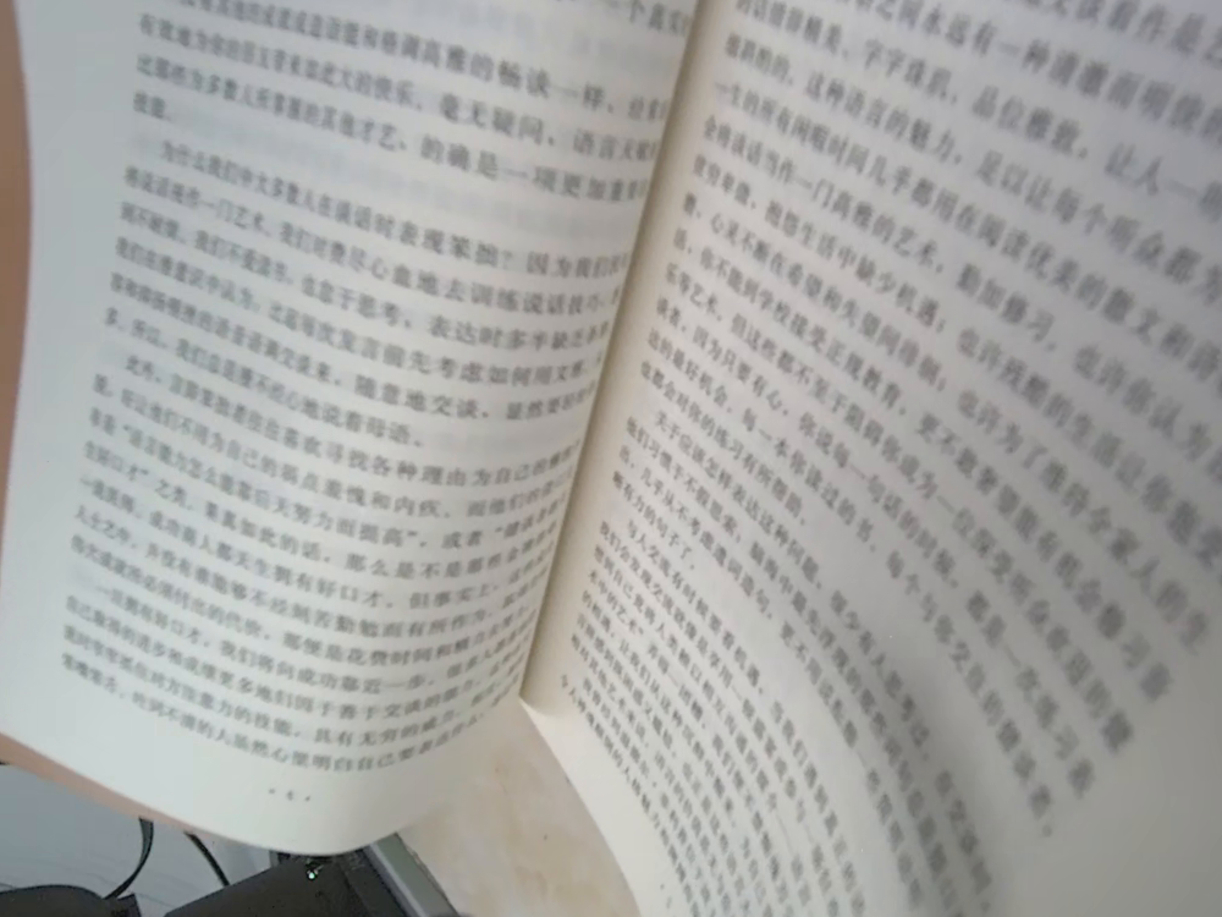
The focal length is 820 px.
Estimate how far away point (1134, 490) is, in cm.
9.3
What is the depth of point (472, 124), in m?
0.118
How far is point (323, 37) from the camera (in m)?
0.114
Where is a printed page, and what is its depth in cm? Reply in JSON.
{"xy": [353, 33], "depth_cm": 11.3}
